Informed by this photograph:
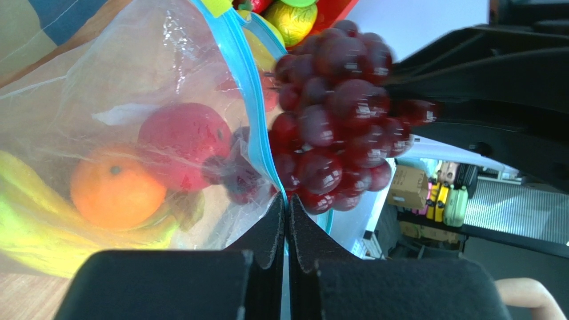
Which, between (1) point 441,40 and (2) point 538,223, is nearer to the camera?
(1) point 441,40

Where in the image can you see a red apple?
(181, 143)

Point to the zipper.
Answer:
(248, 86)

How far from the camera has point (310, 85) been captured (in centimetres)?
14.1

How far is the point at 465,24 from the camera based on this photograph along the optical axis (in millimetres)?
597

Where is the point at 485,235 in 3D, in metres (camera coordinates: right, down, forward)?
(2.529, 0.933, 3.675)

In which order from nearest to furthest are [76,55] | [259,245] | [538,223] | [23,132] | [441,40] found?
[259,245], [441,40], [23,132], [76,55], [538,223]

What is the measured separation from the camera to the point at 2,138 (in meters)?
0.227

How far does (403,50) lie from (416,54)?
0.595 m

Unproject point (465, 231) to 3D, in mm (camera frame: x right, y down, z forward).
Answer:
(2344, 907, 3787)

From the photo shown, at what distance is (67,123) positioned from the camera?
10.09 inches

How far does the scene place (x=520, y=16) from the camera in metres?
0.150

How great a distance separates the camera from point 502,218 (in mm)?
3694

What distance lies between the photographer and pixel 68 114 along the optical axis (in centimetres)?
25.6

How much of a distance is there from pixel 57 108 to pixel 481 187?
4.715 metres

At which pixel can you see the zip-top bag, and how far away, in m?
(126, 74), 0.281 m

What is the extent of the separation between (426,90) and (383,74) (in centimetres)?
2.3

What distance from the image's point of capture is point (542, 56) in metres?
0.104

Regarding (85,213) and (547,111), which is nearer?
(547,111)

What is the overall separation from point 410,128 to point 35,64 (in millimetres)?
290
